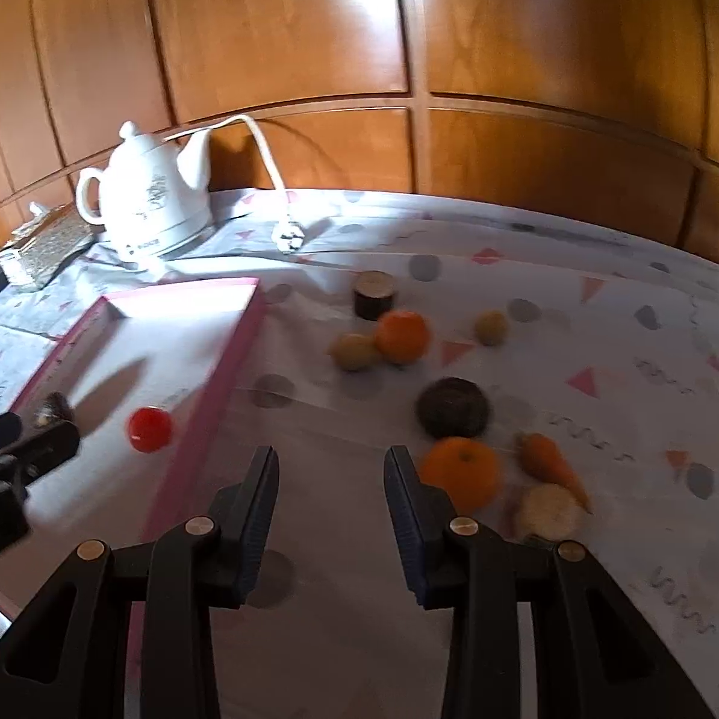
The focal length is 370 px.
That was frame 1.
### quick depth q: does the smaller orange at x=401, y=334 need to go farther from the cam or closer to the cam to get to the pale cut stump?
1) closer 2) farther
1) closer

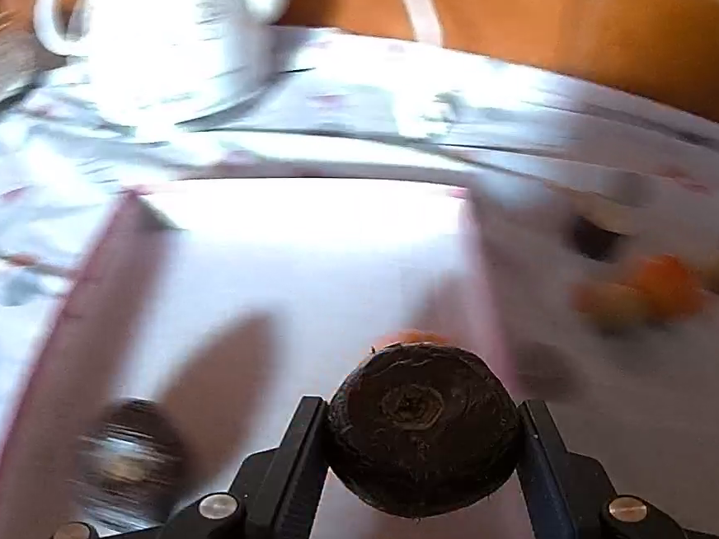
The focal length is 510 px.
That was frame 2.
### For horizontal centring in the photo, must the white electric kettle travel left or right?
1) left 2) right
2) right

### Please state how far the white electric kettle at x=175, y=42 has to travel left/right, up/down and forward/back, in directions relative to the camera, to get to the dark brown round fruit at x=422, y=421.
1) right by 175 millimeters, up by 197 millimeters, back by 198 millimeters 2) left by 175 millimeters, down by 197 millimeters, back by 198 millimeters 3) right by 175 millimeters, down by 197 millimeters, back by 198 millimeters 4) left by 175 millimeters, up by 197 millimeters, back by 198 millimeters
3) right by 175 millimeters, down by 197 millimeters, back by 198 millimeters

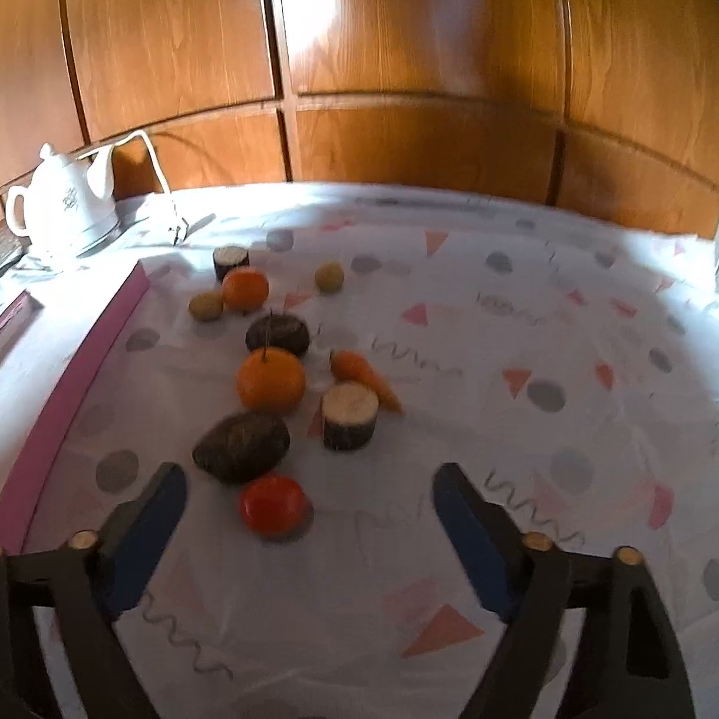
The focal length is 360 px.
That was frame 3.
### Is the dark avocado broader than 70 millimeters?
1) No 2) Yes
1) No

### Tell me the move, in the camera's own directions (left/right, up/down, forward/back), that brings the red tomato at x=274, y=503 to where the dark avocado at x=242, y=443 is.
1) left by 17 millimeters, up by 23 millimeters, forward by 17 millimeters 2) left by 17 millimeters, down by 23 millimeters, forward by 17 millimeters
1) left by 17 millimeters, up by 23 millimeters, forward by 17 millimeters

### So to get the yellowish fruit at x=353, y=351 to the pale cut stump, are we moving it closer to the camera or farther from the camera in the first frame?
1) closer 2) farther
1) closer

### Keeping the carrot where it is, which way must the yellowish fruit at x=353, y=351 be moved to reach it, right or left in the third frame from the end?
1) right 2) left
1) right

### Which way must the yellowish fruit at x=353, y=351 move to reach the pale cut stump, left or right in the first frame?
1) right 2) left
1) right

